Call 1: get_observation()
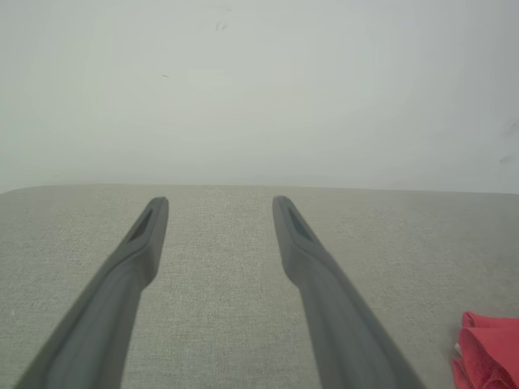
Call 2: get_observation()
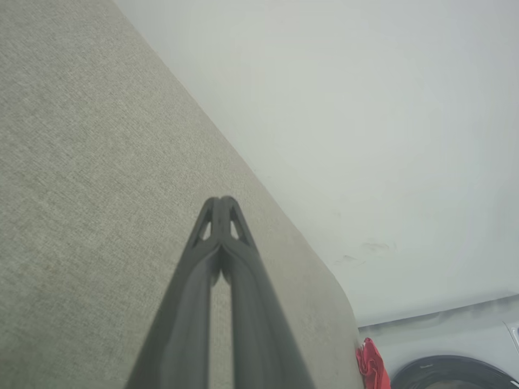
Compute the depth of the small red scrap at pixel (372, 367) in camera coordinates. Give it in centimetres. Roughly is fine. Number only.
54

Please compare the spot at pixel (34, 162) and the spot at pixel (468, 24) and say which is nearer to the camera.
spot at pixel (34, 162)

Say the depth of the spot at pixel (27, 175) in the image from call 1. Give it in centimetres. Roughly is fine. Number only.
56

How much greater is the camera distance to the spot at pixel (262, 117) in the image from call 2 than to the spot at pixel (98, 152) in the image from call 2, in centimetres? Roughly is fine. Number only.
43

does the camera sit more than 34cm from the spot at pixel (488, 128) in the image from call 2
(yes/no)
yes

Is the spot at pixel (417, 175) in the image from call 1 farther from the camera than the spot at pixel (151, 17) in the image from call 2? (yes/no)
yes

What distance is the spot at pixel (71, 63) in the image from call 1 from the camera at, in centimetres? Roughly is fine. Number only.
46

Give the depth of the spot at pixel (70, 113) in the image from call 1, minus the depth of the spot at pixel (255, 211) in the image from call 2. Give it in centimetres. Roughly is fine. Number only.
11

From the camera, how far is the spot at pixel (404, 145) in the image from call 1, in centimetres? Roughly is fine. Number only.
66

